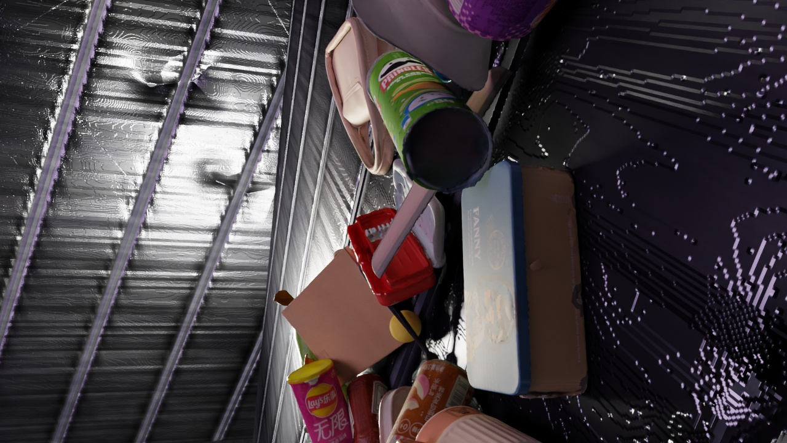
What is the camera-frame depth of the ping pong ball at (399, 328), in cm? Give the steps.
Edge pixels: (405, 310), (405, 343)
True size across the view ≈ 4.2 cm
Size in the image = 343 − 310 = 33 px
Focal length ≈ 560 px
Depth = focal length × true size / size in the image = 560 × 4.2 / 33 = 71.3 cm
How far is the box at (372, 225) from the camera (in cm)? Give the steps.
Edge pixels: (397, 158), (397, 303)
True size across the view ≈ 17.9 cm
Size in the image = 303 − 158 = 145 px
Depth = focal length × true size / size in the image = 560 × 17.9 / 145 = 69.1 cm
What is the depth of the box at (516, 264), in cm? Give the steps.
Edge pixels: (514, 162), (528, 396)
True size across the view ≈ 18.0 cm
Size in the image = √((528 − 514)² + (396 − 162)²) = 234 px
Depth = focal length × true size / size in the image = 560 × 18.0 / 234 = 43.1 cm
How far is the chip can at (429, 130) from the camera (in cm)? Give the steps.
Edge pixels: (395, 49), (462, 189)
True size across the view ≈ 14.3 cm
Size in the image = √((462 − 395)² + (189 − 49)²) = 155 px
Depth = focal length × true size / size in the image = 560 × 14.3 / 155 = 51.7 cm
